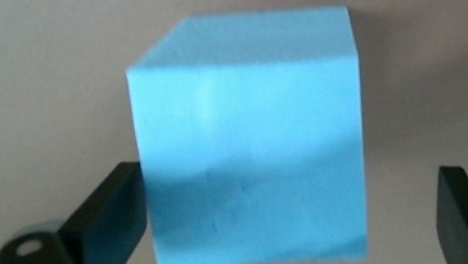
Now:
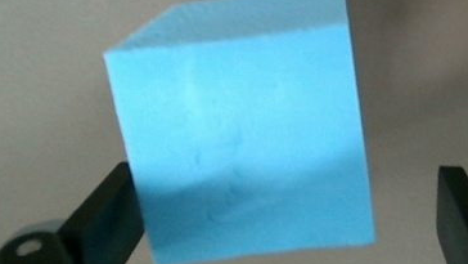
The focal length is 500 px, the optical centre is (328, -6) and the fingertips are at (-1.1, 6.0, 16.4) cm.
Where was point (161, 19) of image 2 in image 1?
[175, 36]
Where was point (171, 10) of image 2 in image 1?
[183, 25]
